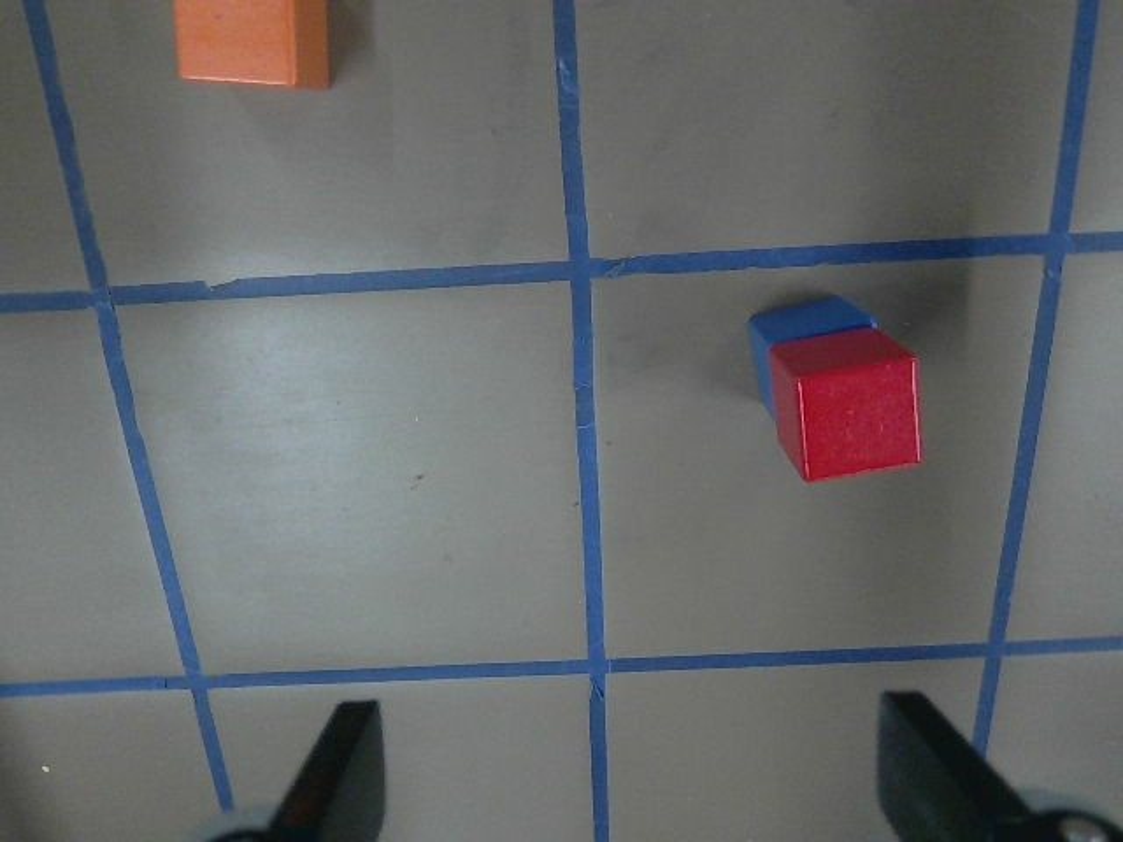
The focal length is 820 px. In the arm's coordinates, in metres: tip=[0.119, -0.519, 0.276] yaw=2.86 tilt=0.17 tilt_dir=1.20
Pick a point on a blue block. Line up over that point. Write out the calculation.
Blue block: at (825, 316)
Going straight down, the gripper lands at: (595, 382)
Error right in the image ≈ 0.109 m
Error up in the image ≈ 0.037 m
Image right, in the arm's axes = (cos(yaw), sin(yaw)) = (cos(2.86), sin(2.86)) = (-0.961, 0.278)
Image up, in the arm's axes = (-sin(yaw), cos(yaw)) = (-0.278, -0.961)
Move = error right × image right + error up × image up = 0.109 × (-0.961, 0.278) + 0.037 × (-0.278, -0.961) = (-0.115, -0.005) m
New position = tip + move = (0.119, -0.519) + (-0.115, -0.005) = (0.004, -0.524) m
Length of the move = √((-0.115)² + (-0.005)²) = 0.115 m
Lined up before the move (within 0.02 m)? 0.115 ≥ 0.02, so no
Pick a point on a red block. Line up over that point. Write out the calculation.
Red block: at (848, 386)
Going straight down, the gripper lands at: (595, 382)
Error right in the image ≈ 0.100 m
Error up in the image ≈ 0.018 m
Image right, in the arm's axes = (cos(yaw), sin(yaw)) = (cos(2.86), sin(2.86)) = (-0.961, 0.278)
Image up, in the arm's axes = (-sin(yaw), cos(yaw)) = (-0.278, -0.961)
Move = error right × image right + error up × image up = 0.100 × (-0.961, 0.278) + 0.018 × (-0.278, -0.961) = (-0.101, 0.011) m
New position = tip + move = (0.119, -0.519) + (-0.101, 0.011) = (0.018, -0.508) m
Length of the move = √((-0.101)² + 0.011²) = 0.102 m
Lined up before the move (within 0.02 m)? 0.102 ≥ 0.02, so no
